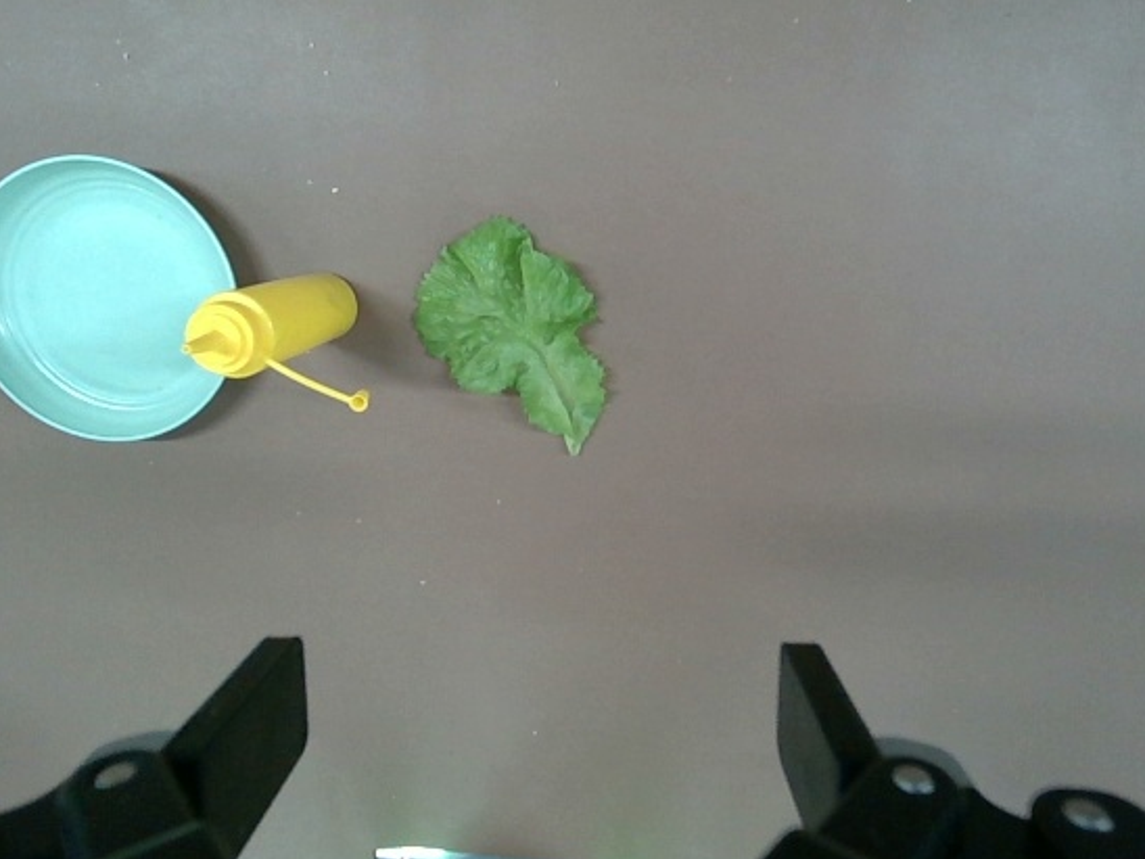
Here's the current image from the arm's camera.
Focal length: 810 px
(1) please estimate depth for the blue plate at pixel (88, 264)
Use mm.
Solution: 570mm.
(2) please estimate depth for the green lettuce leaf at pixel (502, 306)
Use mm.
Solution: 555mm.
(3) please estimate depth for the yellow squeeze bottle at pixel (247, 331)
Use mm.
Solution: 427mm.
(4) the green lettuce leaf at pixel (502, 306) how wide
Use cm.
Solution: 14.0cm.
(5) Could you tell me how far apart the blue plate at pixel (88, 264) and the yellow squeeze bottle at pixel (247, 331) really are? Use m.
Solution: 0.234m.
